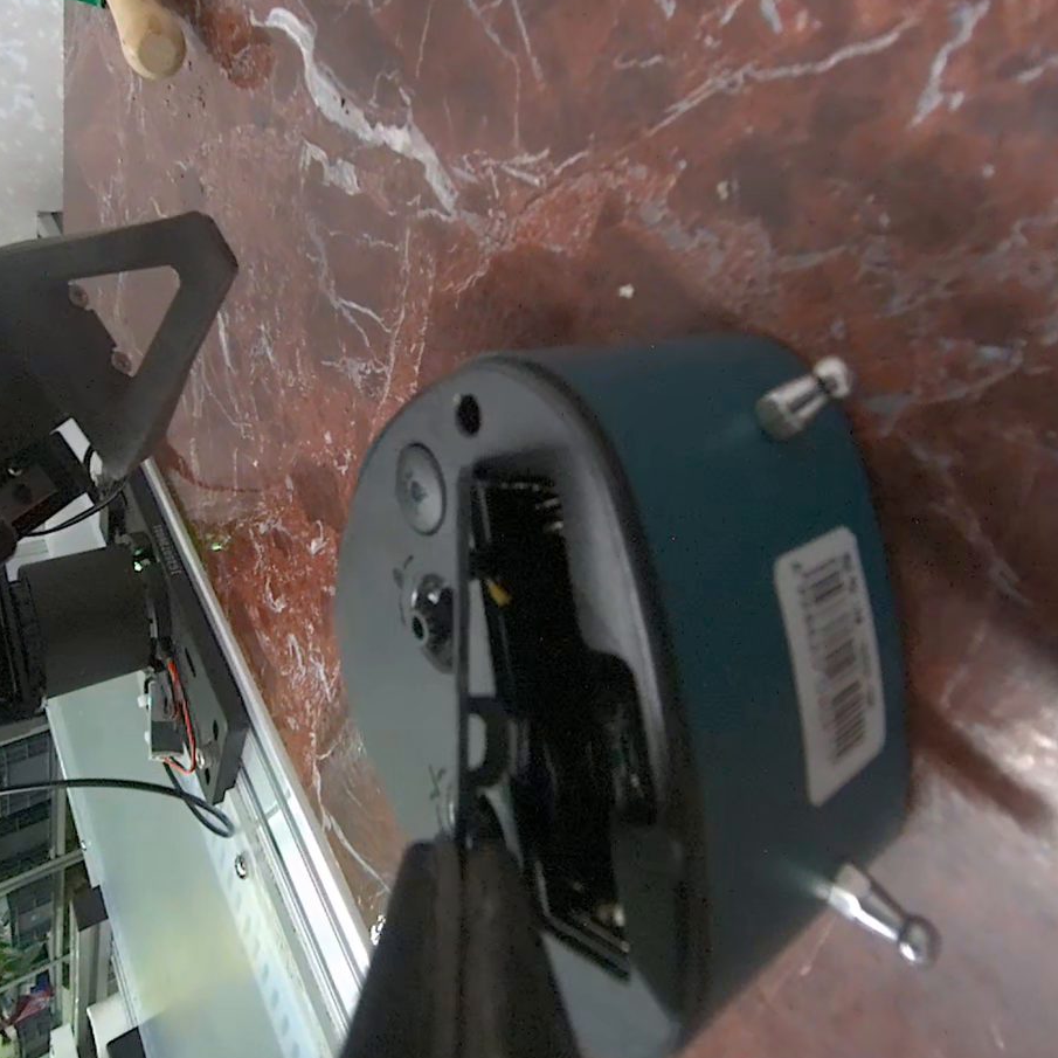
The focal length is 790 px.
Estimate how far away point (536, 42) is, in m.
0.16
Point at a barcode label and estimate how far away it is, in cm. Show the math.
Pixel: (818, 574)
Endpoints: (815, 540), (852, 776)
Span in the image = sqrt((852 - 815)**2 + (776 - 540)**2) = 239 px
Actual span ~ 2.9 cm
Distance = focal length * actual span / span in the image = 790 * 2.9 / 239 = 9.6 cm
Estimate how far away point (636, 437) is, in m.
0.09
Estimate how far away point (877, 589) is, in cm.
10.8
